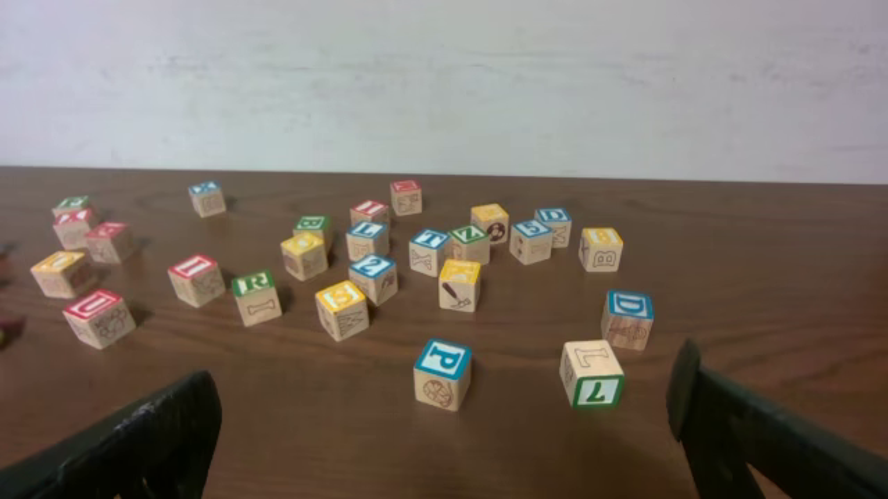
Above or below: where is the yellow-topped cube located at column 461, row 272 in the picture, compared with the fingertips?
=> Above
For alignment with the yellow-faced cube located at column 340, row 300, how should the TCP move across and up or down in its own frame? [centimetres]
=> Left by 7.7 centimetres / down by 10.8 centimetres
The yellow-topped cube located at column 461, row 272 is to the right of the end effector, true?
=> Yep
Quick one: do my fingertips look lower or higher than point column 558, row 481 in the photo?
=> Higher
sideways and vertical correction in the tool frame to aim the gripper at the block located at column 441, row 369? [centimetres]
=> Right by 0.1 centimetres / down by 11.7 centimetres
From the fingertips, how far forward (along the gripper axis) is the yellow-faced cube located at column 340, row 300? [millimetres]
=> Approximately 224 millimetres
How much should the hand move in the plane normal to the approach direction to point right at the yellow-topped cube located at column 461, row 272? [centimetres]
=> Right by 1.6 centimetres / down by 10.1 centimetres
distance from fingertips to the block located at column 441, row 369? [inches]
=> Approximately 7.6 inches
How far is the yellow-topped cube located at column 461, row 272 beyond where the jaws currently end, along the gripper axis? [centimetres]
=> Approximately 25.7 centimetres
